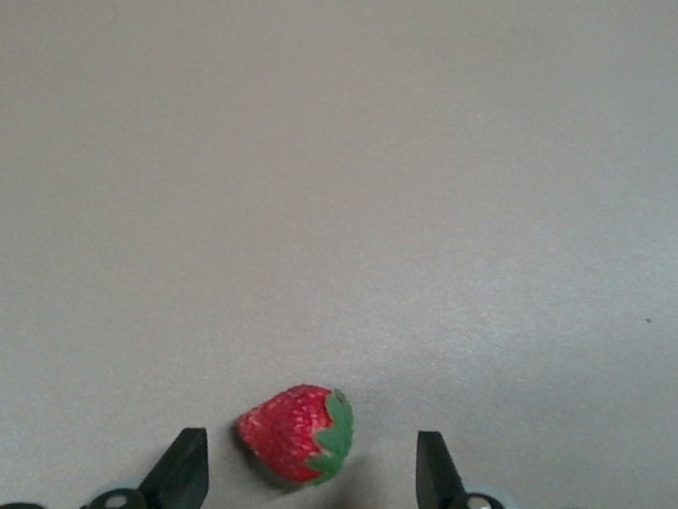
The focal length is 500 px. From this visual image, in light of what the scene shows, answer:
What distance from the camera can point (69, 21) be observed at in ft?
0.71

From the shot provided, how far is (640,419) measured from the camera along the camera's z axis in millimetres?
202

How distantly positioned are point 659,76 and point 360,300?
0.23 metres

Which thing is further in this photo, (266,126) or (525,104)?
(525,104)

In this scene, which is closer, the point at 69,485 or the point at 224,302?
the point at 69,485

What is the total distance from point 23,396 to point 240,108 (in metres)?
0.14

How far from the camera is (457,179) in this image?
229 mm

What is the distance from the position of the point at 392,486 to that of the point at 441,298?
0.07 metres

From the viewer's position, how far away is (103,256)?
0.18 meters

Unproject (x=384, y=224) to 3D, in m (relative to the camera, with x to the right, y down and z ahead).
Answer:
(0.019, -0.013, 0.211)

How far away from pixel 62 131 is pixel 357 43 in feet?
0.46

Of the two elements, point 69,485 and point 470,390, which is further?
point 470,390

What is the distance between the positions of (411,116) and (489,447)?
0.491 feet

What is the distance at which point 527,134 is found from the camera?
0.25m

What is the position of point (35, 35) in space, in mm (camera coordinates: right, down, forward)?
(-125, -90, 209)

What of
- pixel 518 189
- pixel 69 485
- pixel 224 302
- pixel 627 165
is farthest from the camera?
pixel 627 165

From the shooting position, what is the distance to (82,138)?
0.644 feet

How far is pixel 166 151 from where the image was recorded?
20.2 cm

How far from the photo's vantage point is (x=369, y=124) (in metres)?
0.23

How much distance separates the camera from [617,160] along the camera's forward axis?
257 mm

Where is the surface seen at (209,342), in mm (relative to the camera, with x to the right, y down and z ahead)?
(-46, 31, 176)

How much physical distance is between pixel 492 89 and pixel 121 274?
0.644ft

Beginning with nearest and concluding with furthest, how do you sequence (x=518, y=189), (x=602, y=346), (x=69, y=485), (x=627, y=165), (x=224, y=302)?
(x=69, y=485), (x=224, y=302), (x=602, y=346), (x=518, y=189), (x=627, y=165)
